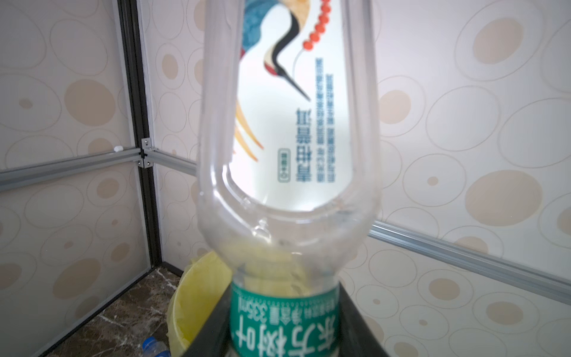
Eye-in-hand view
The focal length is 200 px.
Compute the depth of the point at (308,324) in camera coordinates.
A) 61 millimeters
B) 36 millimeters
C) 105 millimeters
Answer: A
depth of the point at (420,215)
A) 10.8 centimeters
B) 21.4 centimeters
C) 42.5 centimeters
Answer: C
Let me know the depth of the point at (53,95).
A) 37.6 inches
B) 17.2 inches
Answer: B
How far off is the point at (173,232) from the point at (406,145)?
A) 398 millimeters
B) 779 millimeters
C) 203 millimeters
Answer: B
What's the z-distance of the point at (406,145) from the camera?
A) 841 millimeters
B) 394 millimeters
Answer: B
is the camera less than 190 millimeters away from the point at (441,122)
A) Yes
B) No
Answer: B
